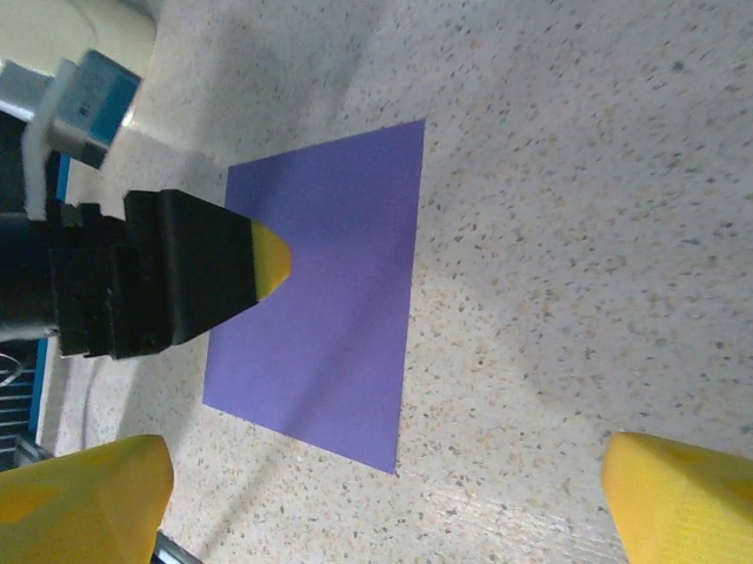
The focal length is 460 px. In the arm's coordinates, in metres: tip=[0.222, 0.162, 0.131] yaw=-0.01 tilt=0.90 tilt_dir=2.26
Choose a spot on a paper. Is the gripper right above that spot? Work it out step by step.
Paper: pixel (307, 364)
Where the gripper would land: (574, 412)
Offset right in the picture ≈ -0.159 m
Offset up in the picture ≈ 0.022 m
Picture right, in the arm's axes = (cos(yaw), sin(yaw)) = (cos(-0.01), sin(-0.01)) = (1.000, -0.010)
Picture up, in the arm's axes = (-sin(yaw), cos(yaw)) = (0.010, 1.000)
Move = offset right × picture right + offset up × picture up = -0.159 × (1.000, -0.010) + 0.022 × (0.010, 1.000) = (-0.159, 0.024) m
New position = tip + move = (0.222, 0.162) + (-0.159, 0.024) = (0.063, 0.186) m
Length of the move = √((-0.159)² + 0.024²) = 0.161 m
Lined up (within 0.02 m)? 0.161 ≥ 0.02, so no
